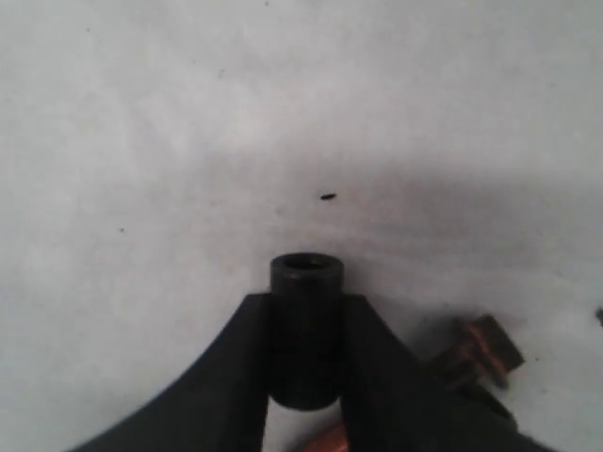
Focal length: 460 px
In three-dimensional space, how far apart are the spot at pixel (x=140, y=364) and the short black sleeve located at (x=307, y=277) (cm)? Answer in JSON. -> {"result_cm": 6.5}
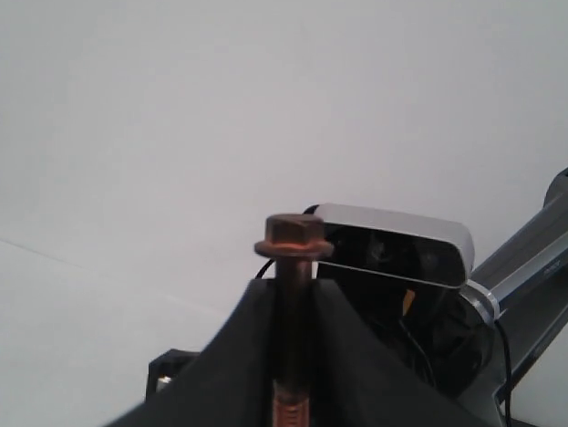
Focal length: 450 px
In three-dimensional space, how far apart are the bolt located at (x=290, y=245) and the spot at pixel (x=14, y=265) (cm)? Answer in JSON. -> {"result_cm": 67.2}
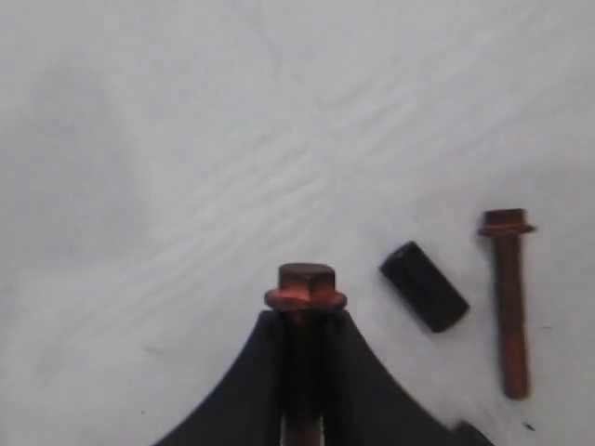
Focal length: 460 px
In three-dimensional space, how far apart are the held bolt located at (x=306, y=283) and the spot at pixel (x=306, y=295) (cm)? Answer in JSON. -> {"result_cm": 0.3}
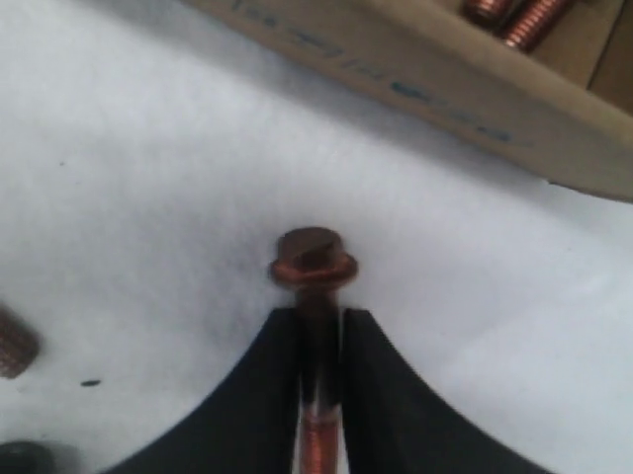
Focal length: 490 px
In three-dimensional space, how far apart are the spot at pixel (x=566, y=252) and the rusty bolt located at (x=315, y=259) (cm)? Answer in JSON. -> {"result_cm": 8.4}
